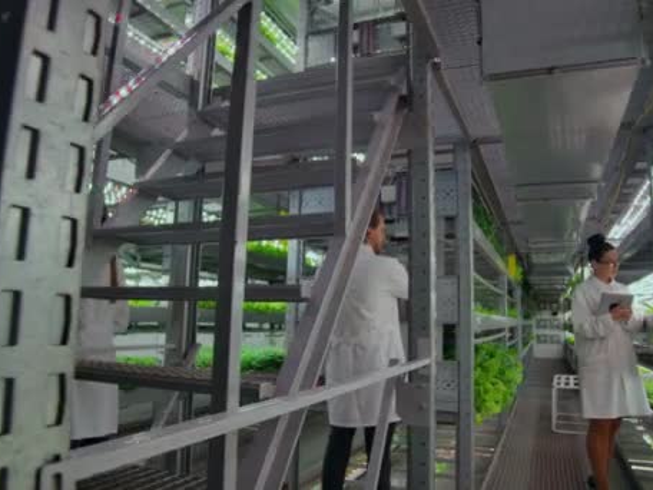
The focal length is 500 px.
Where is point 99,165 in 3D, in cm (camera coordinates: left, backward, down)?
(84, -190, -30)

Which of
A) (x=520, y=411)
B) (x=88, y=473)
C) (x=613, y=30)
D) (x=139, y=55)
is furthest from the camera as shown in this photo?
(x=520, y=411)

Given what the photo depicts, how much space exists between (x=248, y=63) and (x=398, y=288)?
4.60ft

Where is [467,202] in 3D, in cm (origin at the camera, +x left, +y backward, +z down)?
(-89, -314, -27)

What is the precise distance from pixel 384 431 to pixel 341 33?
1388mm

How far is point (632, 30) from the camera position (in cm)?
180

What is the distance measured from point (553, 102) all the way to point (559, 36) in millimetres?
362

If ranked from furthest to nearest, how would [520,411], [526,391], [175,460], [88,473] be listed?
[526,391] → [520,411] → [175,460] → [88,473]

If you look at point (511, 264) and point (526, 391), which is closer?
point (511, 264)

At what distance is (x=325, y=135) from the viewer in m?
1.97

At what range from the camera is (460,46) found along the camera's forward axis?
7.14 ft

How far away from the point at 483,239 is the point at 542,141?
1460mm

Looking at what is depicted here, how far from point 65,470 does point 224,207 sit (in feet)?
1.81

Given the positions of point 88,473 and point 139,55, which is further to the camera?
point 139,55

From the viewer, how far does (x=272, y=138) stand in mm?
1942

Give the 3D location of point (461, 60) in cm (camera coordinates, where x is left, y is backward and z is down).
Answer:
(-62, -227, -84)

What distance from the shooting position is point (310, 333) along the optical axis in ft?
4.04

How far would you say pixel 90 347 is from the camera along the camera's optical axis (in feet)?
6.21

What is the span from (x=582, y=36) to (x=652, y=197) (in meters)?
1.49

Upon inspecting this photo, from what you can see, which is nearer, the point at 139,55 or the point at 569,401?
the point at 139,55

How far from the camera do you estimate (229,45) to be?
4744 mm

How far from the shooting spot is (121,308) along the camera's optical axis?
2.35m

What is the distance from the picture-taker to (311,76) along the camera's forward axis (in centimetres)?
216
